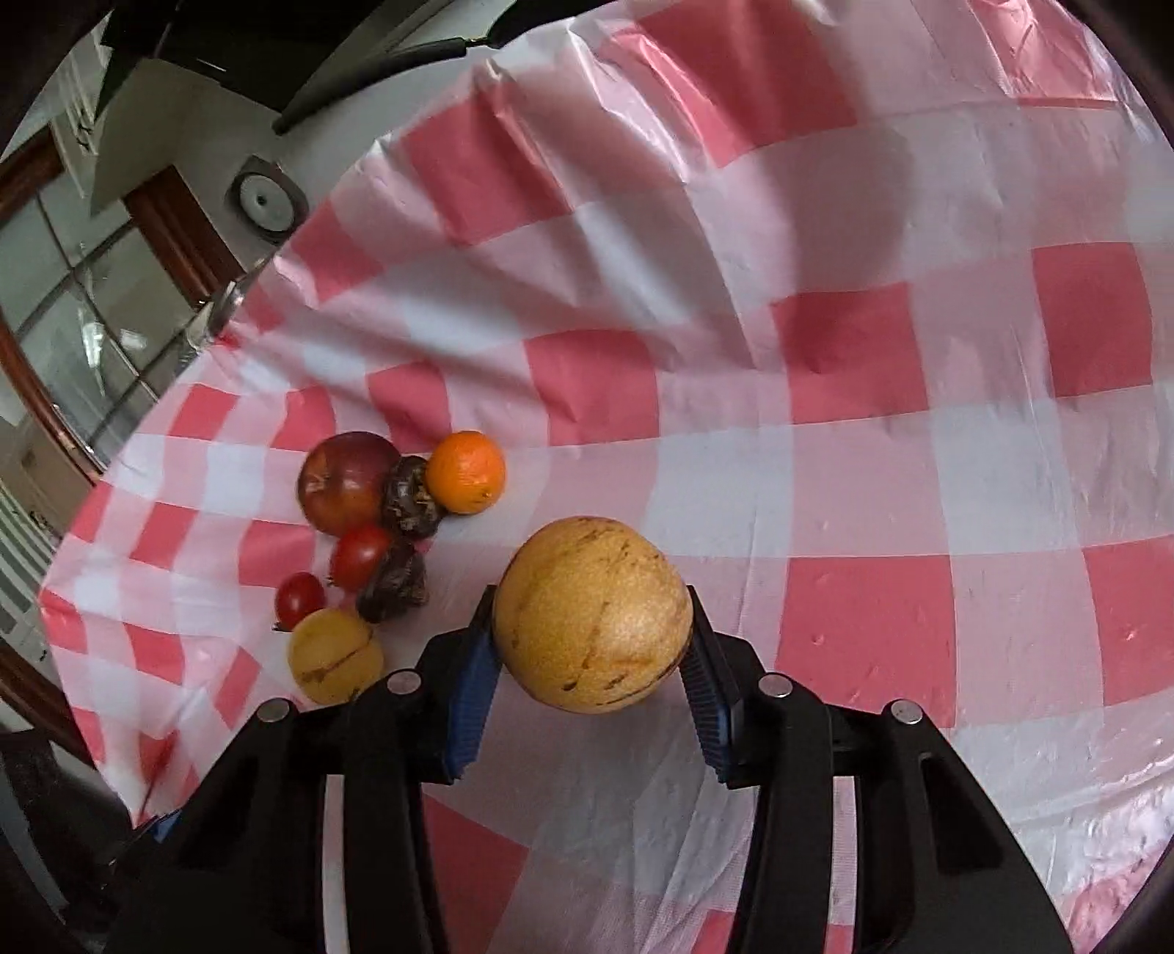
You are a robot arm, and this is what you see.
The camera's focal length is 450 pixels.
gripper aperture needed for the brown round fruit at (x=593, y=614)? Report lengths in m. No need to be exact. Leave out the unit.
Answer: 0.04
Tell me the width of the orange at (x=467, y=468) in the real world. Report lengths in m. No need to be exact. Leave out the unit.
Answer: 0.04
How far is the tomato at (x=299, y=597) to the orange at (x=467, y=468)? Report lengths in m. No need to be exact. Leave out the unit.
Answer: 0.13
